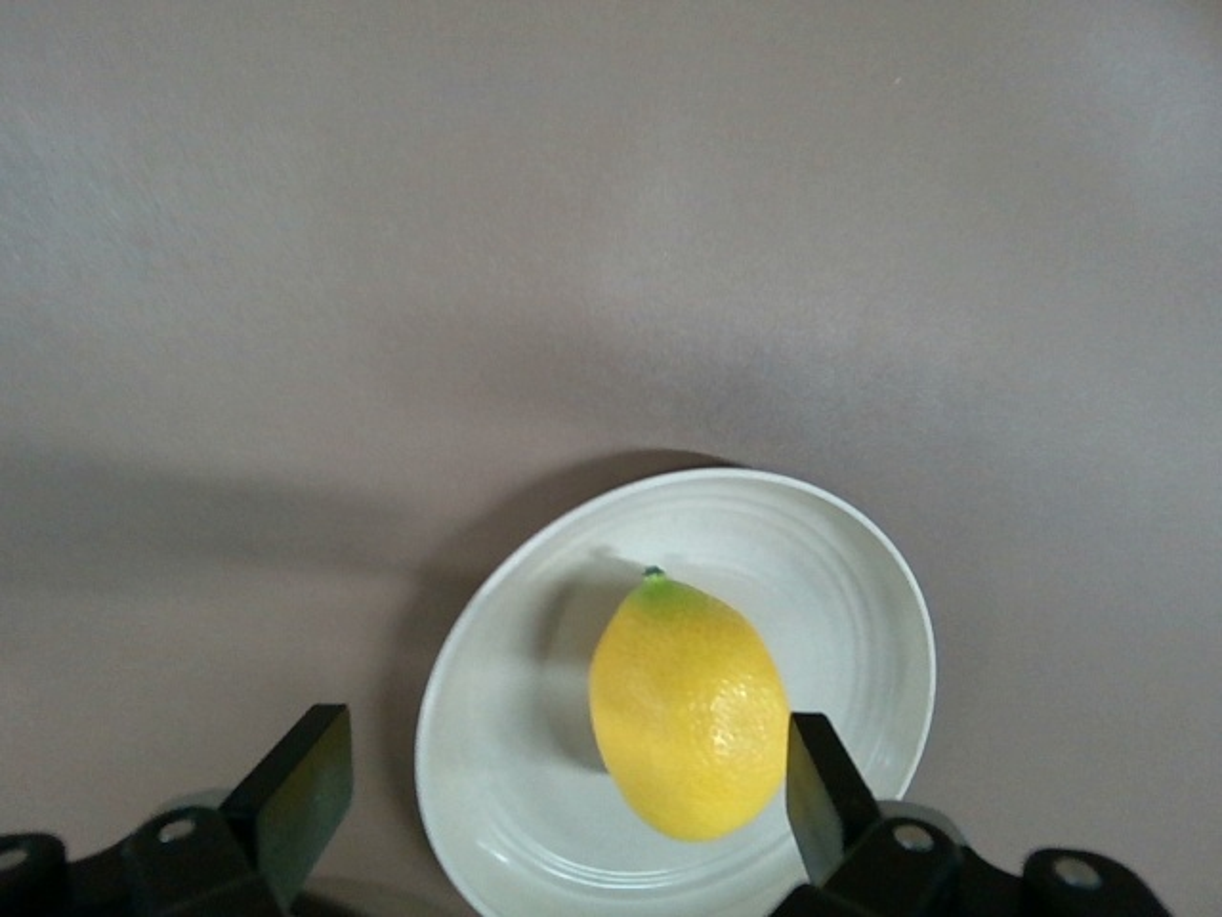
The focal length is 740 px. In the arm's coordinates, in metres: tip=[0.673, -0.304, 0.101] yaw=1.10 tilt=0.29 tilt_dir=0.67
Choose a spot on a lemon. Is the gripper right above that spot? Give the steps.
Lemon: pixel (690, 707)
Where the gripper would land: (515, 597)
Gap right in the picture ≈ 0.045 m
Gap up in the picture ≈ -0.022 m
Picture right, in the arm's axes = (cos(yaw), sin(yaw)) = (cos(1.10), sin(1.10)) = (0.454, 0.891)
Picture up, in the arm's axes = (-sin(yaw), cos(yaw)) = (-0.891, 0.454)
Move = gap right × picture right + gap up × picture up = 0.045 × (0.454, 0.891) + (-0.022) × (-0.891, 0.454) = (0.040, 0.030) m
New position = tip + move = (0.673, -0.304) + (0.040, 0.030) = (0.713, -0.274) m
Length of the move = √(0.040² + 0.030²) = 0.050 m
Lined up (within 0.02 m)? 0.050 ≥ 0.02, so no
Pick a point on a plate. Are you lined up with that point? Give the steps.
Plate: pixel (531, 831)
Where the gripper would land: (515, 597)
Gap right in the picture ≈ 0.001 m
Gap up in the picture ≈ -0.095 m
Picture right, in the arm's axes = (cos(yaw), sin(yaw)) = (cos(1.10), sin(1.10)) = (0.454, 0.891)
Picture up, in the arm's axes = (-sin(yaw), cos(yaw)) = (-0.891, 0.454)
Move = gap right × picture right + gap up × picture up = 0.001 × (0.454, 0.891) + (-0.095) × (-0.891, 0.454) = (0.085, -0.042) m
New position = tip + move = (0.673, -0.304) + (0.085, -0.042) = (0.758, -0.346) m
Length of the move = √(0.085² + (-0.042)²) = 0.095 m
Lined up (within 0.02 m)? 0.095 ≥ 0.02, so no
